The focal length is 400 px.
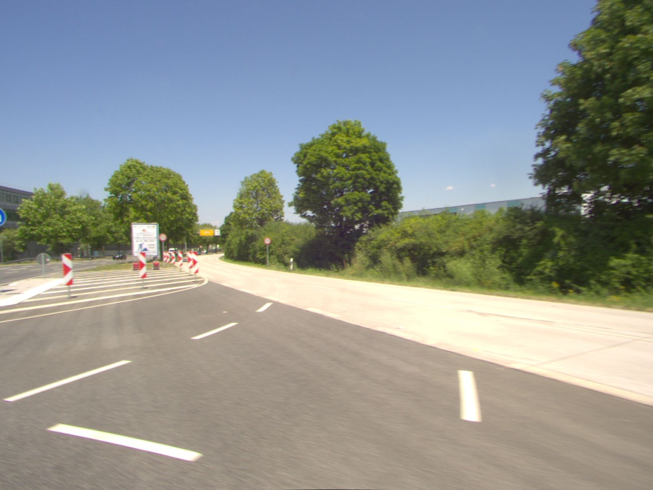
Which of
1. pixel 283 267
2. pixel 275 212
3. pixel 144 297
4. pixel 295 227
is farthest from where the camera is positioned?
pixel 275 212

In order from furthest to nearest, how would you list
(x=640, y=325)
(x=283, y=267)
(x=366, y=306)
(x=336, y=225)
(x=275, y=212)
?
(x=275, y=212) → (x=283, y=267) → (x=336, y=225) → (x=366, y=306) → (x=640, y=325)

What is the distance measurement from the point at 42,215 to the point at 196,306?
78.7m

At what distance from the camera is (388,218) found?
31.0 metres

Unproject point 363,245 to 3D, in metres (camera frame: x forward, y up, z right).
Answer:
(29.70, -0.04, 2.79)

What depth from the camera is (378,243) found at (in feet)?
89.4

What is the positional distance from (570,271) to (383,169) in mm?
17216

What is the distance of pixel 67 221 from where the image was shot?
74259mm

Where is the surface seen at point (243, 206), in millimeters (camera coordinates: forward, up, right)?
(54438, 4991, -11294)

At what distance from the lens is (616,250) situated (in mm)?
13821

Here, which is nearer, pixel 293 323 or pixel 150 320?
pixel 293 323

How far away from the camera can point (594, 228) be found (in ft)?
47.1

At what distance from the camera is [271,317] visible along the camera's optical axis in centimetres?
923

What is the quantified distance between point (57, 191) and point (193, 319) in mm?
81392

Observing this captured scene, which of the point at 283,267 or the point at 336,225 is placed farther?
the point at 283,267

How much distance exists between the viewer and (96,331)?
7.64 metres

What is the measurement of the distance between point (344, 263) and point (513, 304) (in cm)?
1829

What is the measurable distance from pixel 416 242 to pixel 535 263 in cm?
643

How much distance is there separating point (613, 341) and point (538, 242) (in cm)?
1037

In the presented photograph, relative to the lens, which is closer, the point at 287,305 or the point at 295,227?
the point at 287,305

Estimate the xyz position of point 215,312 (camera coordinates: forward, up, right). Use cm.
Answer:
(988, -160, -274)

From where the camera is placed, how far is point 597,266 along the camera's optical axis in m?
13.8

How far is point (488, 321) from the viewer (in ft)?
28.4
